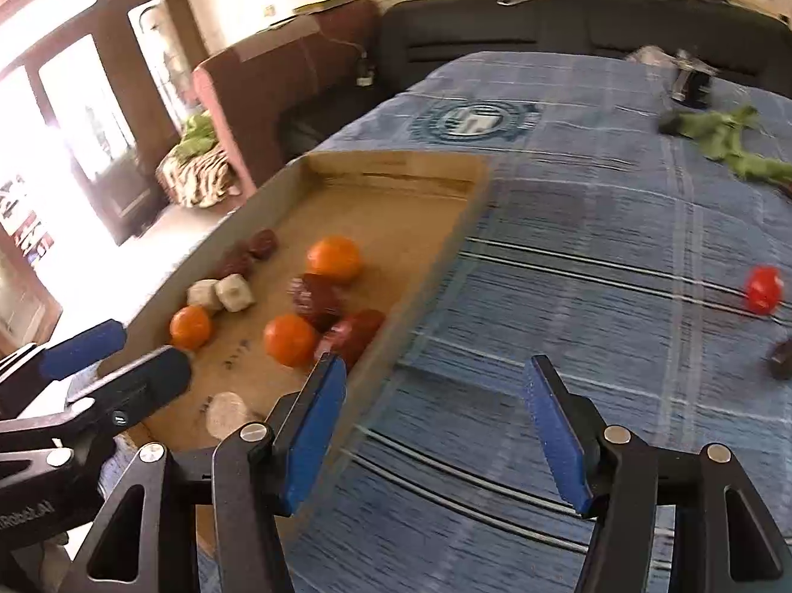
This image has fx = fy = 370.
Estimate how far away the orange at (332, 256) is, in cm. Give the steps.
True size ≈ 3.8 cm
Edges: (310, 248), (361, 267)
Size in the image = √((361 - 310)² + (267 - 248)²) = 54 px
Depth = focal length · true size / size in the image = 370 · 3.8 / 54 = 26.0 cm
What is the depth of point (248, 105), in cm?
127.3
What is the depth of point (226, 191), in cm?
163.3
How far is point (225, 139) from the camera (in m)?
1.338
